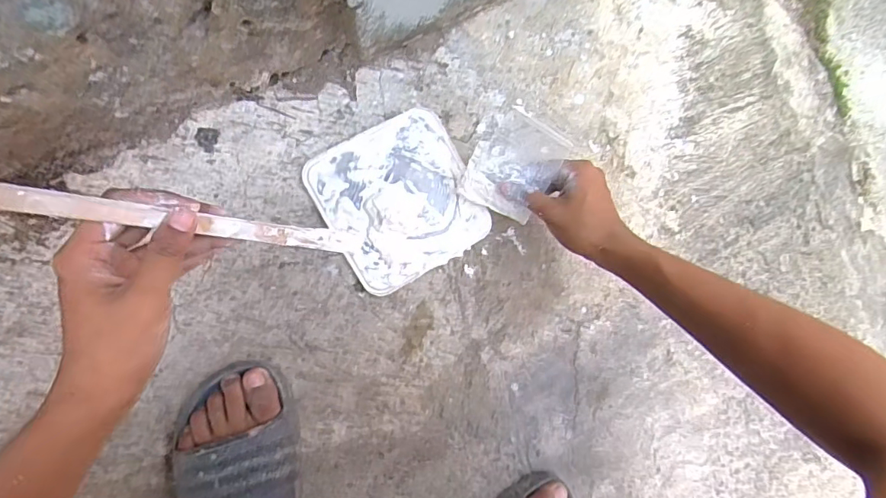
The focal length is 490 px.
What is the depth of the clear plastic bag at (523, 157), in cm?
49.4
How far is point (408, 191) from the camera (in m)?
0.512
